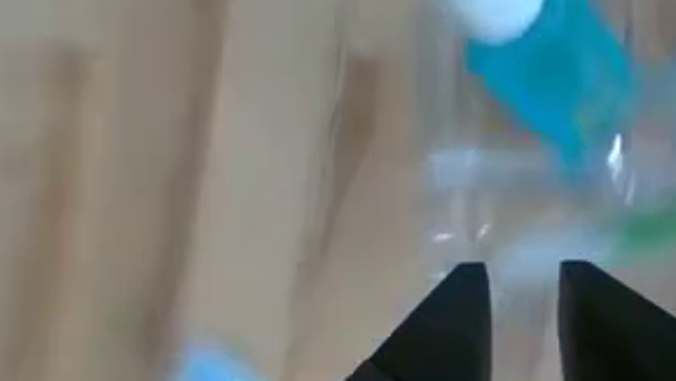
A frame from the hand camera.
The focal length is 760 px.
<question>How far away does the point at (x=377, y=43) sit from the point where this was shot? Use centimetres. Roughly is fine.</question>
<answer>26 centimetres</answer>
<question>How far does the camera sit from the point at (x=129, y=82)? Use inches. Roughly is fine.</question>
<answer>11 inches</answer>
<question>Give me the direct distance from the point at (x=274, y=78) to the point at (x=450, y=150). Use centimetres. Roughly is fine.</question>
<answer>7 centimetres</answer>
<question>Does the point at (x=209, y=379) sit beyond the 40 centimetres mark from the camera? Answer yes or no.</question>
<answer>no</answer>
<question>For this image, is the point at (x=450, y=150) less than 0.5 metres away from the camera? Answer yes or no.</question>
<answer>yes</answer>
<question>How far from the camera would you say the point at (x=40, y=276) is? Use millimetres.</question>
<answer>292 millimetres</answer>
